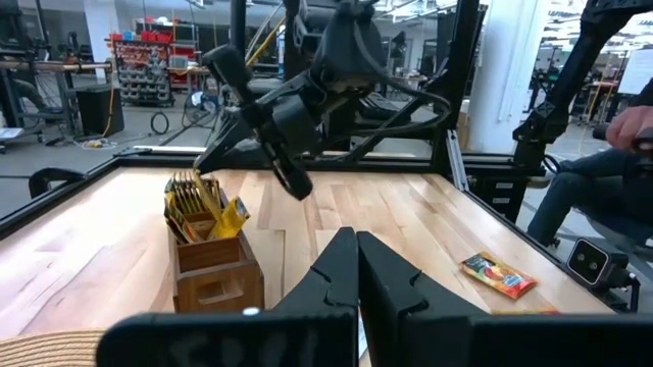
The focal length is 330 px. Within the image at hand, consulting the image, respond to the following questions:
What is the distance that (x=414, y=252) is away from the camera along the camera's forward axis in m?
0.524

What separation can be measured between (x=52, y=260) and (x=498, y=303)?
587mm

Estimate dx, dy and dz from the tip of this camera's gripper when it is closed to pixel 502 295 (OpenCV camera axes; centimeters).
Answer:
(21.9, 12.5, 32.5)

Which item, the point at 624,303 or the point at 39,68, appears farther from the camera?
the point at 39,68

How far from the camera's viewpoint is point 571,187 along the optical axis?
1089mm

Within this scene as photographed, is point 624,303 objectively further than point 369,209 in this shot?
No

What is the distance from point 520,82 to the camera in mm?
3698

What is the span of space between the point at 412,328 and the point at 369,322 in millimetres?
29

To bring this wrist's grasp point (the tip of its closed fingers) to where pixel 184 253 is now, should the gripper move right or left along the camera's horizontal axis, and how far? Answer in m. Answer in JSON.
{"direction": "left", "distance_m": 0.169}

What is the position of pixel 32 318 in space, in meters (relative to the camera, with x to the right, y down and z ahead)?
(-0.311, 0.139, 0.342)

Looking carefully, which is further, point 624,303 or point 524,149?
point 524,149

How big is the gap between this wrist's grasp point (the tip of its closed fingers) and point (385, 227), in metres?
0.495

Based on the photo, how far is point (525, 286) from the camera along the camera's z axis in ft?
1.465

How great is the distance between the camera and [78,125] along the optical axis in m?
3.739

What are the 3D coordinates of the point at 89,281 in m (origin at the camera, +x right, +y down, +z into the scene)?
(-0.296, 0.118, 0.404)

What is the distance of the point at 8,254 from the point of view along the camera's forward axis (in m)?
0.441

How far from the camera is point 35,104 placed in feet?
12.139

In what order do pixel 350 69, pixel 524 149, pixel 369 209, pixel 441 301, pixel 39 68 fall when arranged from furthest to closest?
pixel 39 68
pixel 524 149
pixel 369 209
pixel 350 69
pixel 441 301

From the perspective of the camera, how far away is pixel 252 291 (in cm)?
33.6

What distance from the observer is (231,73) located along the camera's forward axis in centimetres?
32.7

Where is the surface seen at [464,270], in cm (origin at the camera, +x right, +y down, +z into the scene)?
(19.8, 12.4, 48.1)

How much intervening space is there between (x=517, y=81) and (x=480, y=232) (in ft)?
12.548

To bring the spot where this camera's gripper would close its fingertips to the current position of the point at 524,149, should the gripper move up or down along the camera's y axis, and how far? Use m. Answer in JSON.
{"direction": "up", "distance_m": 0.143}

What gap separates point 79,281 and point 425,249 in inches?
18.99

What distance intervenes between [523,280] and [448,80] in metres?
0.646

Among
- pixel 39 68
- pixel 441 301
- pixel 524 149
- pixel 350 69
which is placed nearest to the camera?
pixel 441 301

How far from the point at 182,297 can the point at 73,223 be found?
35.4 centimetres
